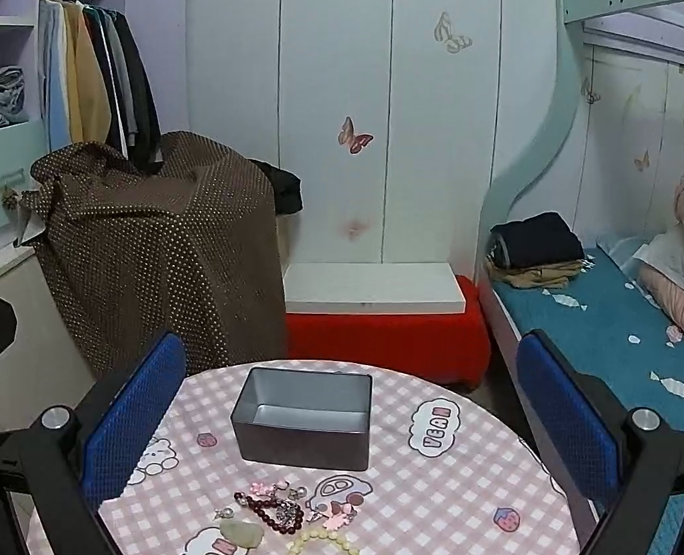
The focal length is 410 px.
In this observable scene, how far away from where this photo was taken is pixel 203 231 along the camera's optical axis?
834mm

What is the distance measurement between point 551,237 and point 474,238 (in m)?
0.331

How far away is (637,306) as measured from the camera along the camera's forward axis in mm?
1128

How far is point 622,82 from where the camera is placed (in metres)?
1.200

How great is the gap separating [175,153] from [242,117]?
296 millimetres

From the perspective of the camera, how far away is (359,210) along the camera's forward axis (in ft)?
5.002

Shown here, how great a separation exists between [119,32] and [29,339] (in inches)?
39.16

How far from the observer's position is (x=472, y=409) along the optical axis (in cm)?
49.1

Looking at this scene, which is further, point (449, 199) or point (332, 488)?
point (449, 199)

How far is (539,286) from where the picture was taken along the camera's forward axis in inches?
50.54

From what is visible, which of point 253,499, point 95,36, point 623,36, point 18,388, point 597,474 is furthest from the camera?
point 623,36

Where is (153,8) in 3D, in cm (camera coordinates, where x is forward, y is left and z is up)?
(112.9, 69.1, 93.5)

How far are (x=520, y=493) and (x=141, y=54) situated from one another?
5.268 ft

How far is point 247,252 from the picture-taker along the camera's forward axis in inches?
40.74

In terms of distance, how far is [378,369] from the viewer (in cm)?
57.3

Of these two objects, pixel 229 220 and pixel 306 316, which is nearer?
pixel 229 220

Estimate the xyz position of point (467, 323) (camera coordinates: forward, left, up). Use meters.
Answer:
(1.311, -0.408, -0.158)

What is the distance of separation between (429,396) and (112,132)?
1.160 m

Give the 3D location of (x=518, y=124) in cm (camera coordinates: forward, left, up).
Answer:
(133.1, -64.8, 54.1)

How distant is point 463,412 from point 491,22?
1.308 metres

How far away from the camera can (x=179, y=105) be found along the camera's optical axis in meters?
1.316

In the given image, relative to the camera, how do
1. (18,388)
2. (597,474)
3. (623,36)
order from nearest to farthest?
(597,474)
(18,388)
(623,36)

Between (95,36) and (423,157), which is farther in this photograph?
(423,157)
